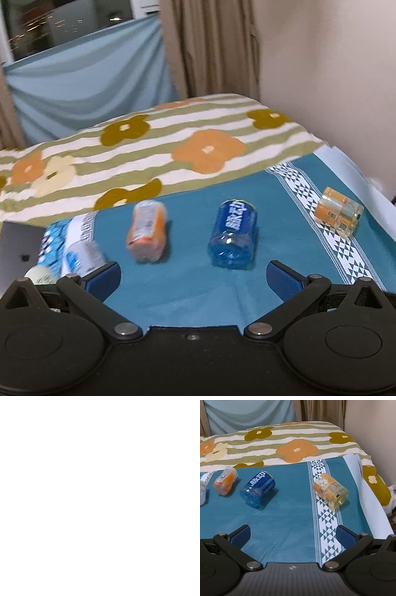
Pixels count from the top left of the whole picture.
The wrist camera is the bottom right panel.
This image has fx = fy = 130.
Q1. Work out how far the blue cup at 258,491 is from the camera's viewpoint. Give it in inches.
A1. 12.8

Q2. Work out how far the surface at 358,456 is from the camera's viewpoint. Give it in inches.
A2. 17.1

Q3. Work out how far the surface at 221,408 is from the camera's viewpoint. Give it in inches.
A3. 45.4

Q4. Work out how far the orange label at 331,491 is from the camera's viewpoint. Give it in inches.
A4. 12.2

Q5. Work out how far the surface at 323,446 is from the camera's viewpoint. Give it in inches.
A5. 34.7

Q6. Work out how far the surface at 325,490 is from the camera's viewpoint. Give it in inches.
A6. 12.7

